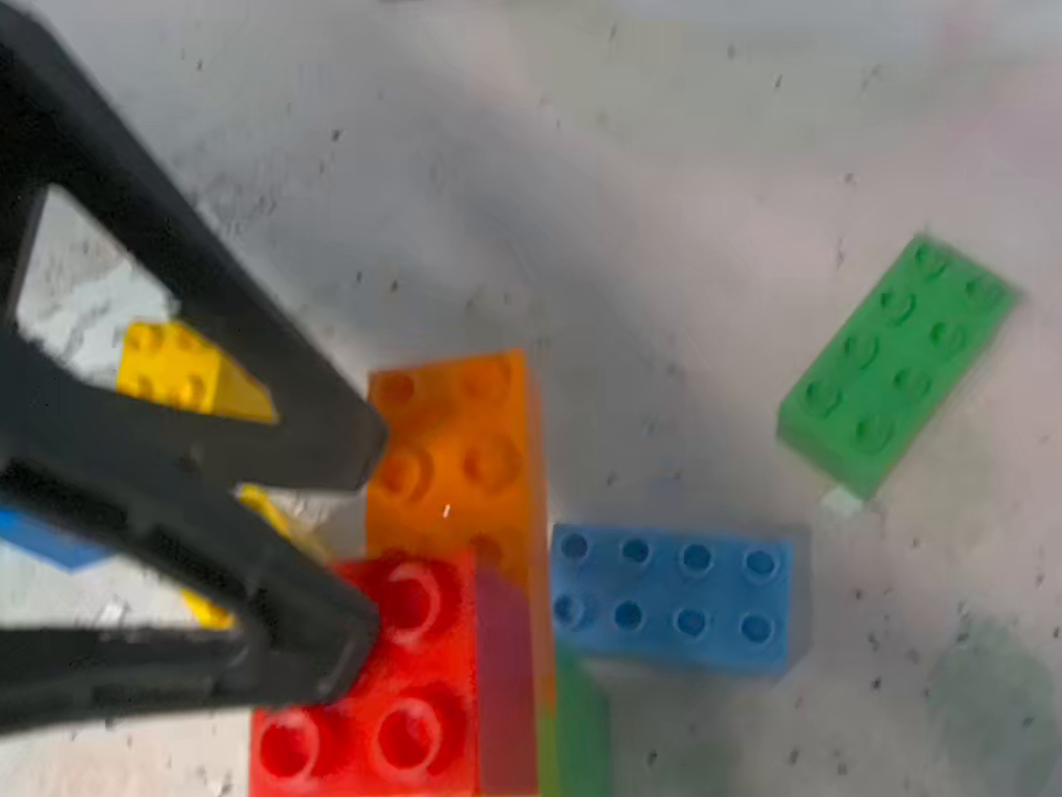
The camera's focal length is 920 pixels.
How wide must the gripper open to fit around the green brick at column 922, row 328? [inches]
1.3
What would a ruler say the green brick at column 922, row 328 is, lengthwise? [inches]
2.7
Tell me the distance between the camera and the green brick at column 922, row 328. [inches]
10.0
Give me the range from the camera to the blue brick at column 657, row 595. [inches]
9.6
